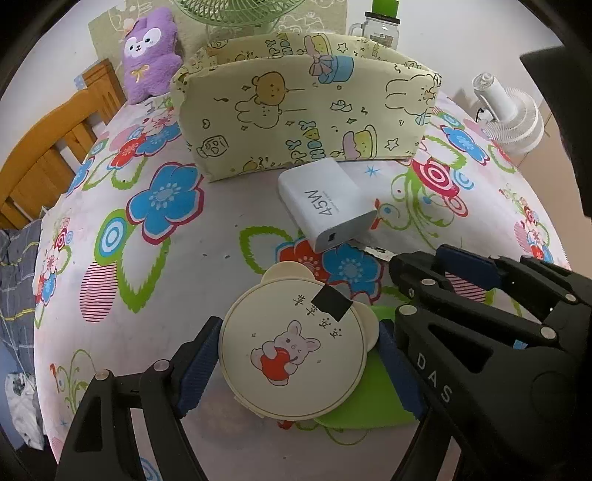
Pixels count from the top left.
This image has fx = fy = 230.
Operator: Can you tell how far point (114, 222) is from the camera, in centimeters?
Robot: Close to 16.4 centimeters.
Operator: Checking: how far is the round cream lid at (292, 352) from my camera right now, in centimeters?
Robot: 10.2 centimeters, roughly.
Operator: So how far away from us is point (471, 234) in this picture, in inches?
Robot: 6.2 inches from the camera.
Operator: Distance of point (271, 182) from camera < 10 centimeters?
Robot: nope
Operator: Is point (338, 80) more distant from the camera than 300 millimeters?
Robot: nope
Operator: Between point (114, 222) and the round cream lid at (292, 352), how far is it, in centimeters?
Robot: roughly 20.3 centimeters
